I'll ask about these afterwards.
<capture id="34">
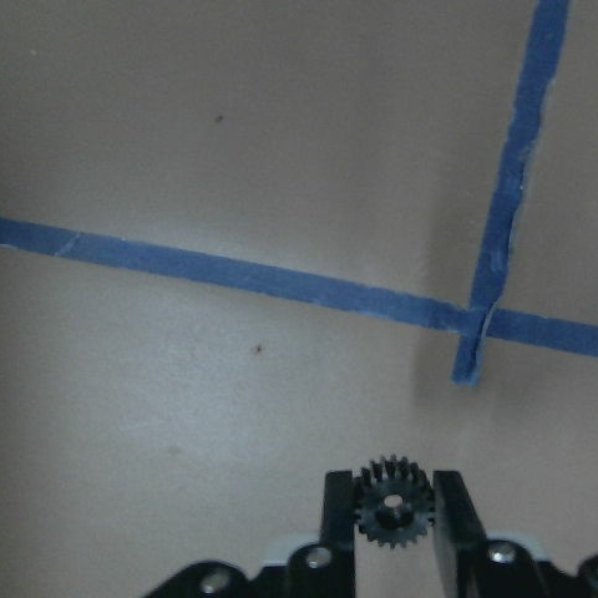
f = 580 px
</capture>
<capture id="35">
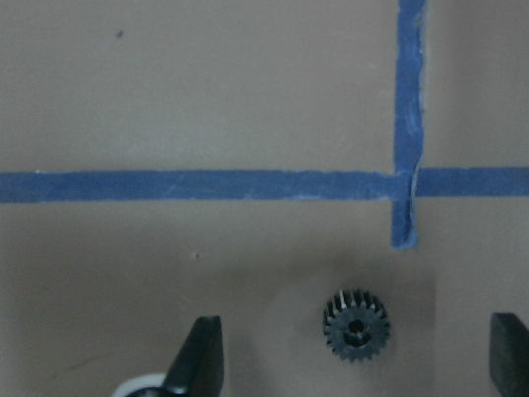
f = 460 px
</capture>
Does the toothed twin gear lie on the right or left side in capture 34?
right
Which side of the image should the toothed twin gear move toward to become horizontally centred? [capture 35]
left
